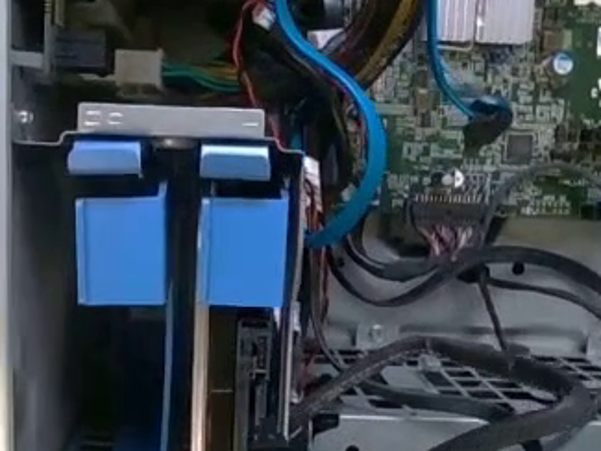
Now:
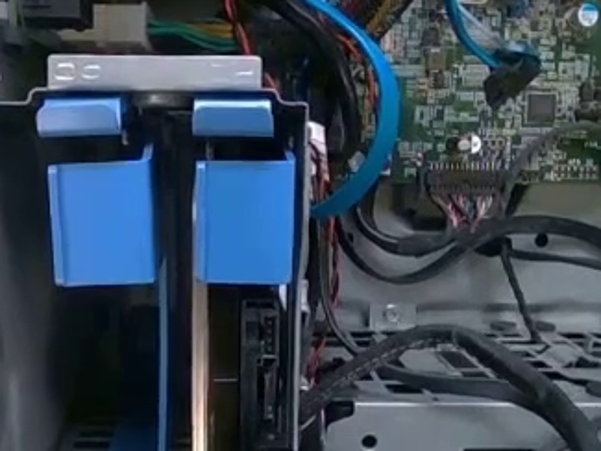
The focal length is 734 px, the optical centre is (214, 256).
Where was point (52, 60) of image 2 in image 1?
[82, 107]
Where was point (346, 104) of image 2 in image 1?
[339, 143]
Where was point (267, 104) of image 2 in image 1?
[266, 152]
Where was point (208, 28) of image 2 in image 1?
[215, 71]
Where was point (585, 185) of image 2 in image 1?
[558, 220]
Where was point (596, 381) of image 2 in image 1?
[561, 401]
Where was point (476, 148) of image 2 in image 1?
[458, 183]
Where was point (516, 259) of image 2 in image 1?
[493, 287]
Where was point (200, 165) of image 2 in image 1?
[206, 200]
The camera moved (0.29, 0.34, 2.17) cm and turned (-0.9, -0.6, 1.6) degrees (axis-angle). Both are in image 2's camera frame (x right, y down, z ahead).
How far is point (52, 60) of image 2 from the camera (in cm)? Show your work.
Match in image 1: (82, 107)
Lens distortion: small
Corrected for the turn = (82, 107) rotated by (0.9, 0.6, -1.6) degrees = (85, 99)
Parallax in y = 99 − 60 = 39 px
Pixels from centre = 99 − 256 = -157 px
Depth = (focal length × move down − pixels from centre × move ahead) / parallax = (734 × 0.34 − (-157) × 2.17) / 39 = (249.56 − (-340.69)) / 39 = 590.25 / 39 = 15.1 cm
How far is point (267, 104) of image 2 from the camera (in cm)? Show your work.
Match in image 1: (266, 152)
Lens distortion: small
Corrected for the turn = (266, 152) rotated by (0.9, 0.6, -1.6) degrees = (271, 139)
Parallax in y = 139 − 104 = 35 px
Pixels from centre = 139 − 256 = -117 px
Depth = (focal length × move down − pixels from centre × move ahead) / parallax = (734 × 0.34 − (-117) × 2.17) / 35 = (249.56 − (-253.89)) / 35 = 503.45 / 35 = 14.4 cm
